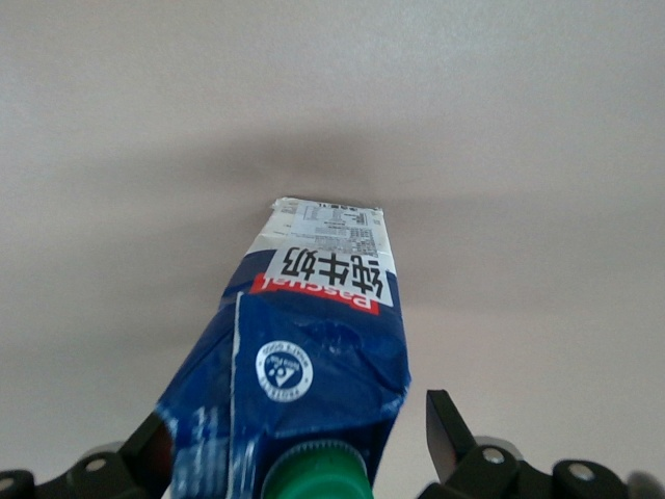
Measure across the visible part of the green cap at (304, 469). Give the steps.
Real size ~ 2.6 cm
Opposite edges: (270, 469), (365, 469)
Size in pixels = 365 - 270 = 95 px
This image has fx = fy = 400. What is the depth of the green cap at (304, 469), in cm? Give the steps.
Distance from the camera = focal length * real size / size in pixels = 400 * 2.6 / 95 = 10.9 cm
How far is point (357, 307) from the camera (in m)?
0.149
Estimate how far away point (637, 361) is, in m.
0.324
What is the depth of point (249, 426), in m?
0.105
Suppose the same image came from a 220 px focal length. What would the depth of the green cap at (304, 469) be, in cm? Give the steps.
Distance from the camera = focal length * real size / size in pixels = 220 * 2.6 / 95 = 6.0 cm
